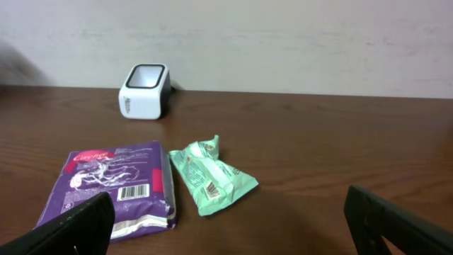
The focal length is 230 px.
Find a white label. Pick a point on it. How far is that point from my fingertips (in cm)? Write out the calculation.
Where the fingertips would meet: pixel (223, 211), depth ≈ 9.5 cm
White label: pixel (132, 192), depth ≈ 24.2 cm
Ahead = object depth − fingertip depth = 24.2 − 9.5 = 14.7 cm
Right of the fingertips ≈ -9.7 cm
Down from the fingertips ≈ 3.5 cm
Straight-line distance = √(ahead² + right² + down²) = √(14.7² + (-9.7)² + 3.5²) = 18.0 cm
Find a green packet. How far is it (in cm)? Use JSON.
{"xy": [217, 183], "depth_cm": 28.5}
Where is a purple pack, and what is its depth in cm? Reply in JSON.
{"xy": [126, 171], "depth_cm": 26.7}
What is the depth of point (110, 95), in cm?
59.9
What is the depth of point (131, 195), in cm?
23.9
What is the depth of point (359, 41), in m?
0.52
